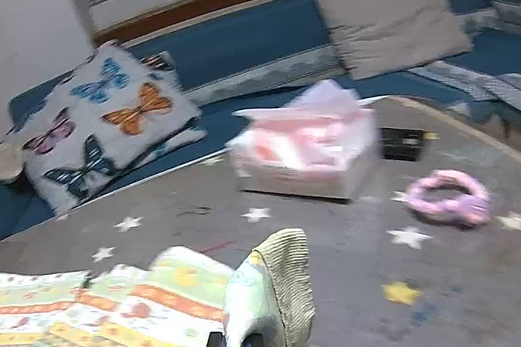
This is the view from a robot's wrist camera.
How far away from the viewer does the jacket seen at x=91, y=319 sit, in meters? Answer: Somewhere near 0.335 m.
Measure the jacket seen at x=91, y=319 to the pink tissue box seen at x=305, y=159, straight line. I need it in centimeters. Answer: Estimated: 22.7 cm.
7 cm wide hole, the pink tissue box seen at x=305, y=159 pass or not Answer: No
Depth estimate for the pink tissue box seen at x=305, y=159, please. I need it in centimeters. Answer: Close to 38.3 cm.
